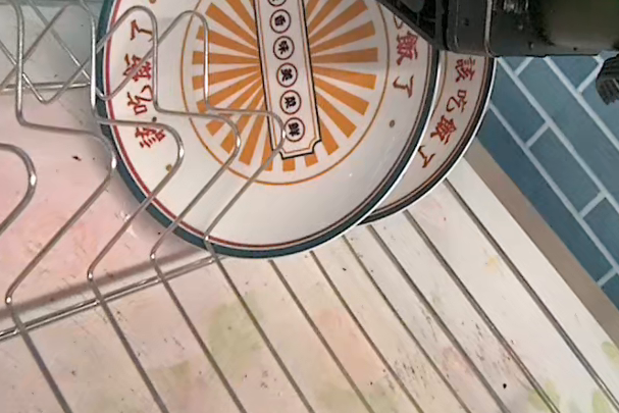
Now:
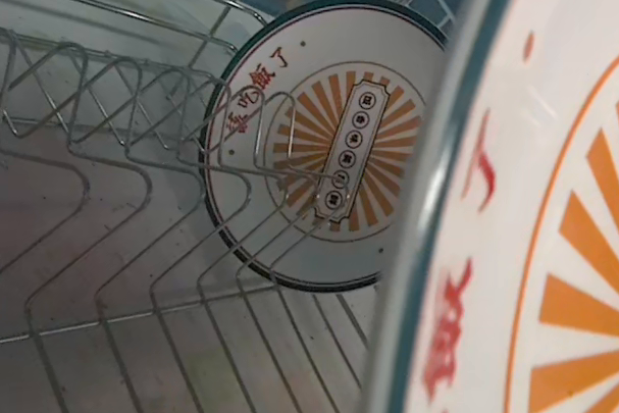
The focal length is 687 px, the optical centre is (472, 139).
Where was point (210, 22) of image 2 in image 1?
out of view
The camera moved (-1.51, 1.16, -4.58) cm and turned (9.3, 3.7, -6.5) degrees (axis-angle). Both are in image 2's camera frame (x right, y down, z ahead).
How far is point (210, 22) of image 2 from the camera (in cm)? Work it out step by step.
Same point in image 1: out of view, so can't triangulate
Depth ≈ 61.6 cm
